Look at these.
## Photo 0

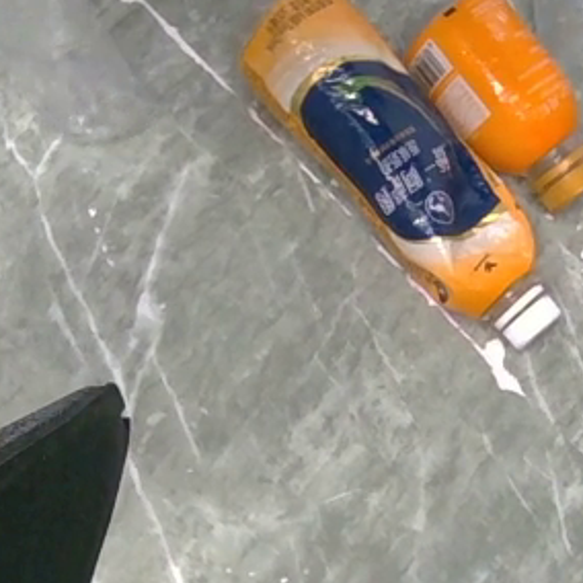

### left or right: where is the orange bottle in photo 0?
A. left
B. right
B. right

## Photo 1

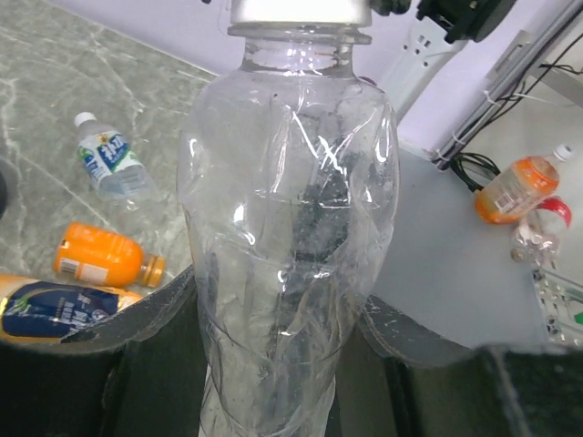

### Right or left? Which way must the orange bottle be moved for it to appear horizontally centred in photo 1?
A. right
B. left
A. right

